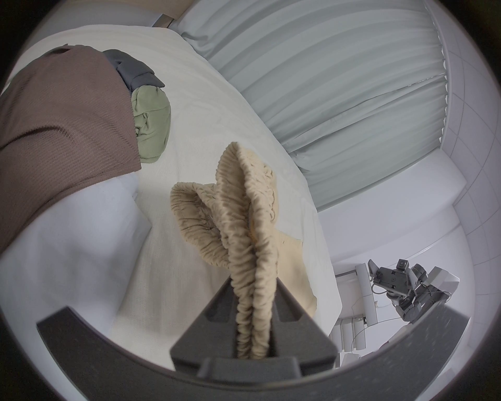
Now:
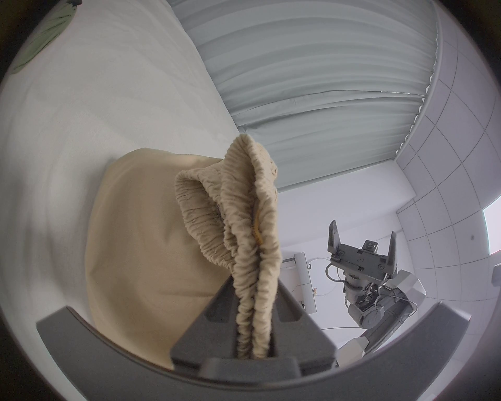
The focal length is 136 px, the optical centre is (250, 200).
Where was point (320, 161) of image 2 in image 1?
[369, 168]
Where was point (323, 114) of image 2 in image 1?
[363, 124]
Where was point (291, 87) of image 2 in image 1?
[329, 108]
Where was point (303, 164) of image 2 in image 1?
[353, 174]
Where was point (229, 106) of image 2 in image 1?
[278, 136]
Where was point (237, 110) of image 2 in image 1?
[286, 139]
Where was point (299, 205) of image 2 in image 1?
[356, 215]
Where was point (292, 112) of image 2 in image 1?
[335, 130]
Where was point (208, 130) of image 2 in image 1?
[278, 171]
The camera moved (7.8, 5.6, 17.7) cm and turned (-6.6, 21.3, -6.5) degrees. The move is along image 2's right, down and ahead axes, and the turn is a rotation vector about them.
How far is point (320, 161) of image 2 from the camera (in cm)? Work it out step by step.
Match in image 1: (369, 168)
Lens distortion: too large to triangulate
Depth by eye ≈ 165.8 cm
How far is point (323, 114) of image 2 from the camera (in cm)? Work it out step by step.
Match in image 1: (363, 124)
Lens distortion: too large to triangulate
Depth by eye ≈ 107.3 cm
